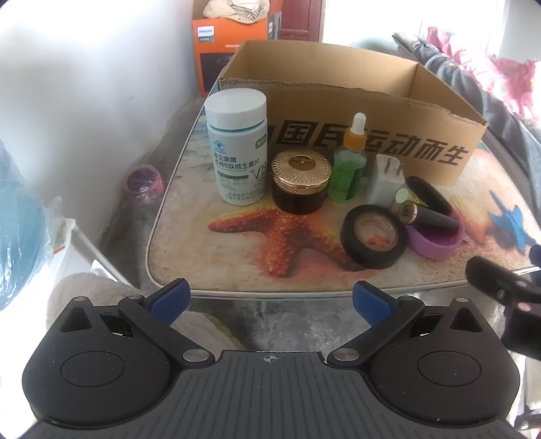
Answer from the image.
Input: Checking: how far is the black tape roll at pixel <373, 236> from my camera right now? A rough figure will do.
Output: 22 cm
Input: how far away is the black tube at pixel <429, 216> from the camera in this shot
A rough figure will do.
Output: 20 cm
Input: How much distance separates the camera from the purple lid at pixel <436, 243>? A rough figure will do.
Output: 20 cm
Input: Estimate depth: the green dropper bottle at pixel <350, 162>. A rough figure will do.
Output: 22 cm
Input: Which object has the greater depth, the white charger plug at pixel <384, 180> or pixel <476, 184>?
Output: pixel <476, 184>
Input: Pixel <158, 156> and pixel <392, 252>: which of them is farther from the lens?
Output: pixel <158, 156>
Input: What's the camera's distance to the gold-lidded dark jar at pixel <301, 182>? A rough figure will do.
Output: 21 cm
